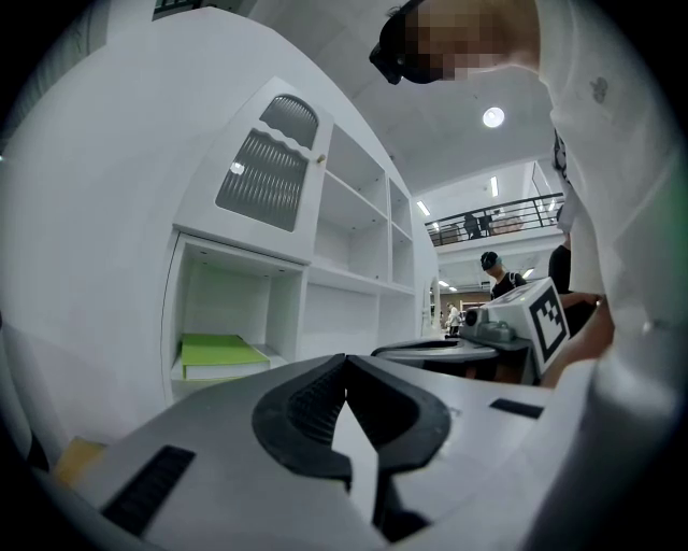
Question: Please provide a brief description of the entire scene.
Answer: The photo is a wide-angle view from a gripper with dark jaws, facing a white shelving unit that has a textured-glass door and a green book in a compartment below it. On the right, a person in white clothing wearing dark headgear leans into view, near a device bearing a black-and-white marker. Another person and an upper level with a railing are visible in the background.

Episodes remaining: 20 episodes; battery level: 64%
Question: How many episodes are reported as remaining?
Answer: There are 20 episodes remaining.

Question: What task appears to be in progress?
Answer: A person appears to be using hand-held grippers to handle items at a white shelving unit.

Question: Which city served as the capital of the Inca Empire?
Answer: Cusco served as the capital of the Inca Empire.

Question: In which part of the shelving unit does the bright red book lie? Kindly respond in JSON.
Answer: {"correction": "The book is green, not red.", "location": "the compartment below the glass door"}

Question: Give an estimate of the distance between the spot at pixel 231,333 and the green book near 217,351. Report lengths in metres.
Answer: That's roughly 0.183 m.

